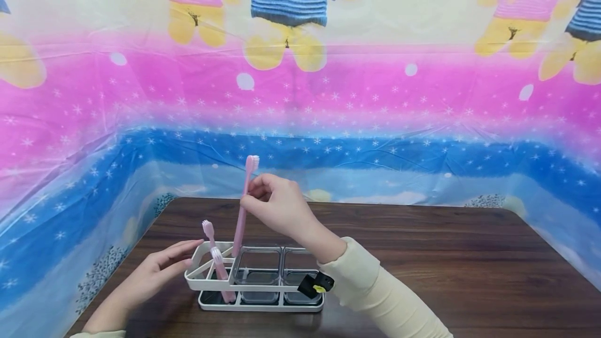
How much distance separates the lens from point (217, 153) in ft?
2.00

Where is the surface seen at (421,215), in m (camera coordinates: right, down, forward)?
(0.329, 0.140, 0.663)

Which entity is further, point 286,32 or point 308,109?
point 308,109

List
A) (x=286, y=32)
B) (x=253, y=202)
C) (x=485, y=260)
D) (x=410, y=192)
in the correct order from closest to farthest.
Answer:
(x=253, y=202)
(x=286, y=32)
(x=485, y=260)
(x=410, y=192)

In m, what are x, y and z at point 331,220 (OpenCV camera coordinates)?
(0.071, 0.145, 0.613)

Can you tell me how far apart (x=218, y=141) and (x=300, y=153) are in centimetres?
21.0

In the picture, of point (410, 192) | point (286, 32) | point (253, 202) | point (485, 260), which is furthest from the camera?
point (410, 192)

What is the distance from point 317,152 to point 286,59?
0.25 m

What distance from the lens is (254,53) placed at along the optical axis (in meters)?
0.47

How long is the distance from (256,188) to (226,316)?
27.4 centimetres

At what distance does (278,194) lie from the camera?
0.998 ft

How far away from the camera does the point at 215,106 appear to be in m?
0.54

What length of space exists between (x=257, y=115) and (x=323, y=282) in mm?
420

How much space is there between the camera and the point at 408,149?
62.1 cm

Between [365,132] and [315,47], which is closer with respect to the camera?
[315,47]

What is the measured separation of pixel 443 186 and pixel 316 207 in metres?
0.36

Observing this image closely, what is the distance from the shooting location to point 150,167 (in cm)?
62.5

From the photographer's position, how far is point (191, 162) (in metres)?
0.63

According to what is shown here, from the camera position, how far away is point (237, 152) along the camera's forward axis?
61.0cm

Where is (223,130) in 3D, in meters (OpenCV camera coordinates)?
(-0.197, -0.108, 0.568)

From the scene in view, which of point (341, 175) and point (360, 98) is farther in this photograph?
point (341, 175)

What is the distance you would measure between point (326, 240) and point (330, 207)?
38.4 centimetres

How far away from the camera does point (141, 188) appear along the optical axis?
607mm
